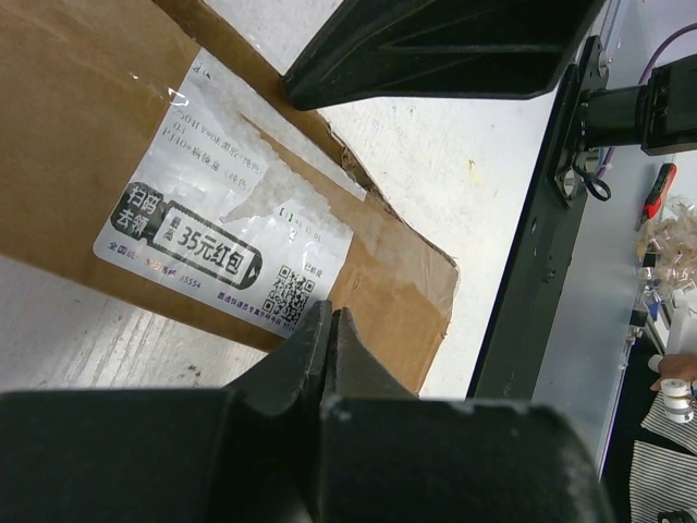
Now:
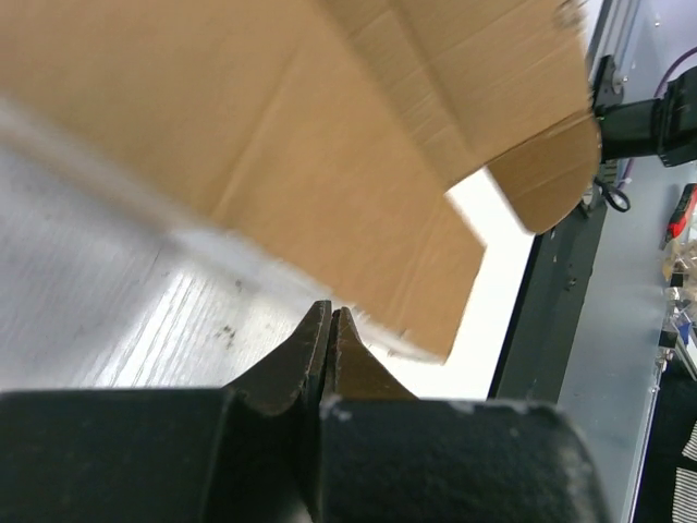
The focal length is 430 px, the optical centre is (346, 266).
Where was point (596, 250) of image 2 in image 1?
[575, 238]
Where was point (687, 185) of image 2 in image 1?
[664, 165]
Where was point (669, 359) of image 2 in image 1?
[638, 336]
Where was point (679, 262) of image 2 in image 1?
[652, 242]
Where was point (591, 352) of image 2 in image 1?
[567, 339]
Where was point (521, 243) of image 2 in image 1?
[502, 240]
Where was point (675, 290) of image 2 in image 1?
[648, 270]
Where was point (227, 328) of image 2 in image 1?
[194, 365]
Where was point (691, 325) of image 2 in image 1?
[660, 303]
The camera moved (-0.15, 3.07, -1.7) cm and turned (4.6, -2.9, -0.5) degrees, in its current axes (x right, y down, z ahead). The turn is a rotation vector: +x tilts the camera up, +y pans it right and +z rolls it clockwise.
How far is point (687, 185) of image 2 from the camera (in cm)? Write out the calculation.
Match in image 1: (664, 165)
Lens distortion: small
Without the rotation = (664, 165) rotated by (-4.6, 2.9, 0.5) degrees = (694, 200)
Shift in y = 200 - 185 = 15 px
Pixels from centre = 200 - 266 = -66 px
Depth = (focal length * move down - pixels from centre * move ahead) / shift = (430 * 3.07 - (-66) * (-1.7)) / 15 = (1320.1 - 112.2) / 15 = 1207.9 / 15 = 80.5 cm
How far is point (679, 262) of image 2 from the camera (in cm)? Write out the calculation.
Match in image 1: (652, 242)
Lens distortion: small
Without the rotation = (652, 242) rotated by (-4.6, 2.9, 0.5) degrees = (686, 279)
Shift in y = 279 - 262 = 17 px
Pixels from centre = 279 - 266 = 13 px
Depth = (focal length * move down - pixels from centre * move ahead) / shift = (430 * 3.07 - 13 * (-1.7)) / 17 = (1320.1 - (-22.1)) / 17 = 1342.2 / 17 = 79.0 cm
